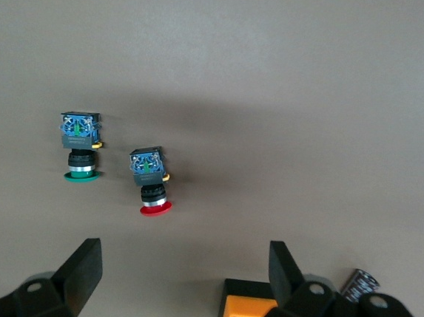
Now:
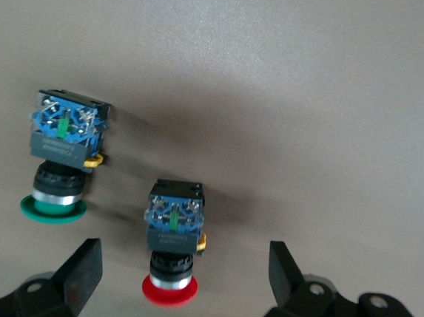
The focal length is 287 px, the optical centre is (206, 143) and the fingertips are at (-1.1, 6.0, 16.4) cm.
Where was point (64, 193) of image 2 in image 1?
[85, 164]
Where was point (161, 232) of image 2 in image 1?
[141, 174]
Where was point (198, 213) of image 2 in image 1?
[158, 160]
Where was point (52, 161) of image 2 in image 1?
[75, 148]
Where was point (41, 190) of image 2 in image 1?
[72, 165]
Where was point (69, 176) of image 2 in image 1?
[86, 155]
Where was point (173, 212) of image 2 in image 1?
[144, 162]
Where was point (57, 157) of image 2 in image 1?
[77, 146]
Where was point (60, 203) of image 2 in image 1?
[84, 170]
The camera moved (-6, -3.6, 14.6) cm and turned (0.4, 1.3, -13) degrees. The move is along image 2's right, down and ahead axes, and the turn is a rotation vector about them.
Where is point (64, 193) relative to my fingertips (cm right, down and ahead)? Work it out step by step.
Same point in image 1: (85, 164)
Lens distortion: small
Corrected for the turn = (85, 164) rotated by (-0.4, -1.3, 13) degrees = (75, 137)
Parallax in y = 137 − 193 = -56 px
Pixels from centre = 137 − 143 = -6 px
Depth = (focal length × move down − pixels from centre × move ahead) ÷ parallax = (287 × (-3.6) − (-6) × 14.6) ÷ (-56) = (-1033.2 − (-87.6)) ÷ (-56) = -945.6 ÷ (-56) = 16.9 cm
Right of the camera = (x − centre x) × depth ÷ focal length = (64 − 206) × 16.9 ÷ 287 = -8.4 cm
Down from the camera = (y − centre y) × depth ÷ focal length = (193 − 143) × 16.9 ÷ 287 = 2.9 cm
From the fingertips = (right, down, depth) − fingertips = (-8.4, 2.9, 16.9) − (-1.1, 6.0, 16.4) = (-7.3, -3.1, 0.5) cm
Between the fingers? no
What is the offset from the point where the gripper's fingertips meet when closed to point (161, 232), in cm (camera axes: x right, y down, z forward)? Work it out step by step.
Same point in image 1: (141, 174)
Lens distortion: small
Corrected for the turn = (141, 174) rotated by (-0.4, -1.3, 13) degrees = (129, 160)
Parallax in y = 160 − 232 = -72 px
Pixels from centre = 160 − 143 = 17 px
Depth = (focal length × move down − pixels from centre × move ahead) ÷ parallax = (287 × (-3.6) − 17 × 14.6) ÷ (-72) = (-1033.2 − 248.2) ÷ (-72) = -1281.4 ÷ (-72) = 17.8 cm
Right of the camera = (x − centre x) × depth ÷ focal length = (161 − 206) × 17.8 ÷ 287 = -2.8 cm
Down from the camera = (y − centre y) × depth ÷ focal length = (232 − 143) × 17.8 ÷ 287 = 5.5 cm
From the fingertips = (right, down, depth) − fingertips = (-2.8, 5.5, 17.8) − (-1.1, 6.0, 16.4) = (-1.7, -0.5, 1.4) cm
Between the fingers? maybe
